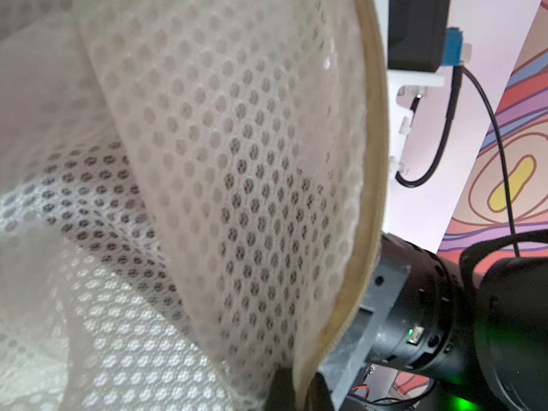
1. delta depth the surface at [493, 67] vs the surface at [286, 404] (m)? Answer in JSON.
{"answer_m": 0.272}
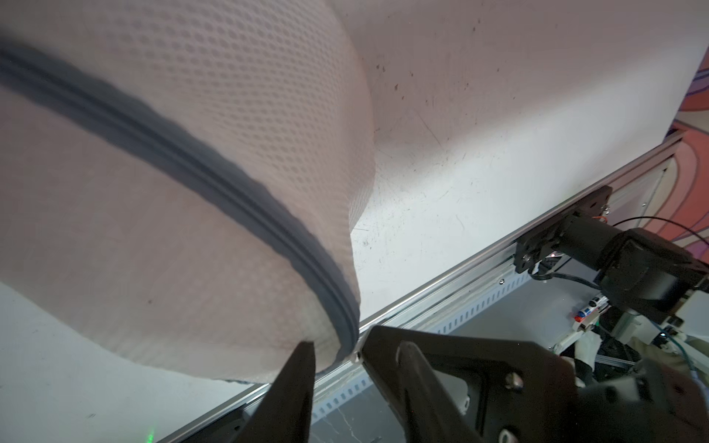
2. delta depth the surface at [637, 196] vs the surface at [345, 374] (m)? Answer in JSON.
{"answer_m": 0.154}
